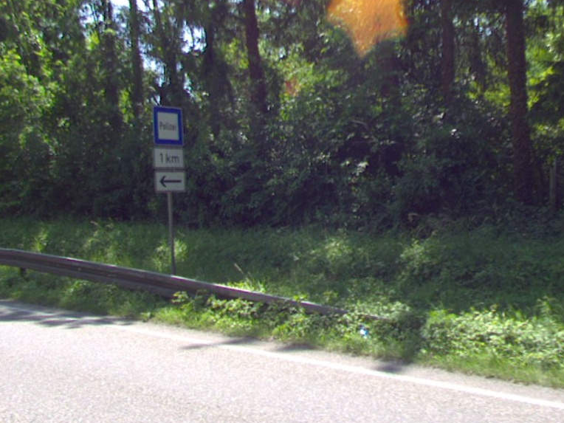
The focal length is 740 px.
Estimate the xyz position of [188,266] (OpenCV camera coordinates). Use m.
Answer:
(-1.79, 1.03, 14.18)

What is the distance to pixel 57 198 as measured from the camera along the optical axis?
2054 cm

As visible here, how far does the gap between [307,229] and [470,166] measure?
3295 millimetres

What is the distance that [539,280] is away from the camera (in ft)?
31.4

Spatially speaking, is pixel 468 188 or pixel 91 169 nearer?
pixel 468 188

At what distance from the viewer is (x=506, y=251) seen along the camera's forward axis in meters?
10.4

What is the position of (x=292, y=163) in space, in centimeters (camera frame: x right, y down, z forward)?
(24, -101, 1597)

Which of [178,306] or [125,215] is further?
[125,215]

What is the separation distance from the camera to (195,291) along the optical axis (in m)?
9.89

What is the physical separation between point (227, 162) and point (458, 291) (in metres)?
7.48

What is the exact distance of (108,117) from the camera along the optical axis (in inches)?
791

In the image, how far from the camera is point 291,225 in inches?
617

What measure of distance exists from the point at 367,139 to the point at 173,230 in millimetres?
5082

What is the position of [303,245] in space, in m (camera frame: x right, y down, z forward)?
(0.38, 0.59, 13.13)

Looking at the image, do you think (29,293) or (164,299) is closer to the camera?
(164,299)

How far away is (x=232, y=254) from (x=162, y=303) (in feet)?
11.8

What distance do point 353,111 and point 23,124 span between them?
1082 centimetres

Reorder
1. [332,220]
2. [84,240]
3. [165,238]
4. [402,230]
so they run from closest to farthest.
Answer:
[402,230] → [332,220] → [165,238] → [84,240]

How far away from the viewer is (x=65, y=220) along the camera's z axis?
2020cm

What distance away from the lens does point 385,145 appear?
55.4 ft

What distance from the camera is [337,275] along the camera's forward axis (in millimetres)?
11895

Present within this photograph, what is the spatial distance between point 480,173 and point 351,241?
8.88 feet

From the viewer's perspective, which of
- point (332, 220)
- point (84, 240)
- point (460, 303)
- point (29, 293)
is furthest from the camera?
point (84, 240)
